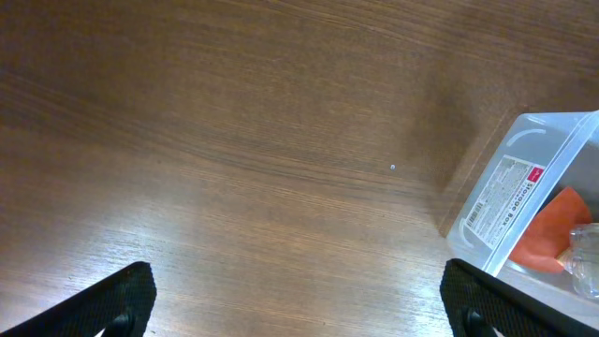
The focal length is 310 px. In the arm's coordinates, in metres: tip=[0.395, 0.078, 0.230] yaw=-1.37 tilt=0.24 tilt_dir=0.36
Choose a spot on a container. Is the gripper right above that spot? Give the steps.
Container: pixel (544, 160)
Where the gripper would land: (308, 152)
Offset right in the picture ≈ 0.193 m
Offset up in the picture ≈ 0.011 m, ignoring height (the point only appears below the landing spot because of the viewpoint)
Picture right, in the arm's axes = (cos(yaw), sin(yaw)) = (cos(-1.37), sin(-1.37)) = (0.199, -0.980)
Picture up, in the arm's axes = (-sin(yaw), cos(yaw)) = (0.980, 0.199)
Move = offset right × picture right + offset up × picture up = 0.193 × (0.199, -0.980) + 0.011 × (0.980, 0.199) = (0.049, -0.187) m
Target = tip + move = (0.395, 0.078) + (0.049, -0.187) = (0.444, -0.109) m
Length of the move = √(0.049² + (-0.187)²) = 0.193 m
Lined up (within 0.02 m)? 0.193 ≥ 0.02, so no
